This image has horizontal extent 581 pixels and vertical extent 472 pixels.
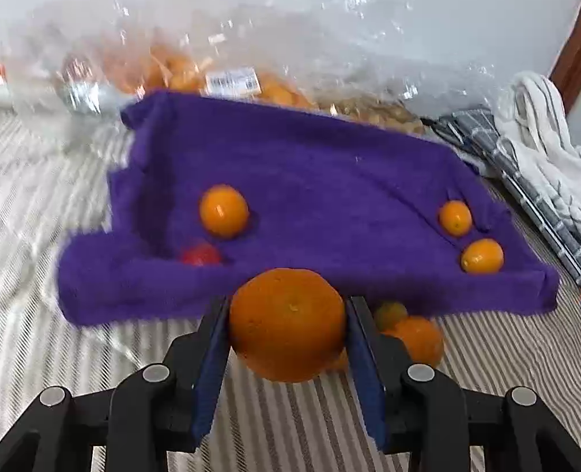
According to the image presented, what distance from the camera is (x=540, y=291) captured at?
25.9cm

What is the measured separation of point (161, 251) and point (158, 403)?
0.138 meters

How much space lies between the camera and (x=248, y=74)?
1.203 feet

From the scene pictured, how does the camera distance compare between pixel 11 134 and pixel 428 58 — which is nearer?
pixel 11 134

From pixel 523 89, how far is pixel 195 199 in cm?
48.6

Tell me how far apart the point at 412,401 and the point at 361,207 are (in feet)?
0.772

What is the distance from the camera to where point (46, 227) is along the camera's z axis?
198 millimetres

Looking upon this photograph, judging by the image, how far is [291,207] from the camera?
0.896 feet

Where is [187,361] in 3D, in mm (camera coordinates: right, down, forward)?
(-26, 32, 84)

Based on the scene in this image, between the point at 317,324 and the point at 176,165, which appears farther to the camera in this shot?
the point at 176,165

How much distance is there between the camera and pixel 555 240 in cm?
34.8

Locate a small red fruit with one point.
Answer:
(201, 255)

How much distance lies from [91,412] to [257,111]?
0.298m

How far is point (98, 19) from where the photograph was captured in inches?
11.14

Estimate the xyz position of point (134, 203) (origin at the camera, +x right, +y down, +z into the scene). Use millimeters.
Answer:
(-88, -18, 188)

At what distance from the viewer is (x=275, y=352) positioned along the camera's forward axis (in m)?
0.104

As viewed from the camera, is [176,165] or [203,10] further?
[203,10]

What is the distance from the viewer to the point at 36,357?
0.461ft

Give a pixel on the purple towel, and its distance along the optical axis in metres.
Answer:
(316,173), 0.317 metres
